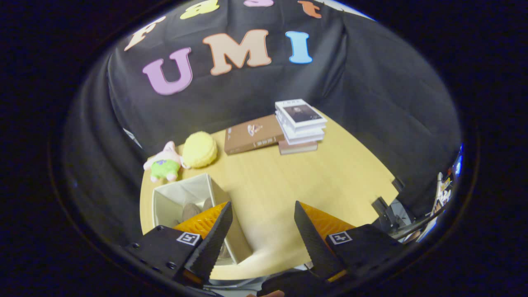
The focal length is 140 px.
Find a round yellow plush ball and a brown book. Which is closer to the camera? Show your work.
Round yellow plush ball: pixel (200, 149), depth ≈ 49.1 cm
Brown book: pixel (257, 133), depth ≈ 58.5 cm
Depths: 49.1 < 58.5
Closer to the camera: round yellow plush ball
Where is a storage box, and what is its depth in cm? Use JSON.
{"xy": [191, 190], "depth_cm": 33.7}
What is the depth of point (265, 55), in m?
0.580
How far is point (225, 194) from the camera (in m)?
0.401
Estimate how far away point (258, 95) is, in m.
0.775
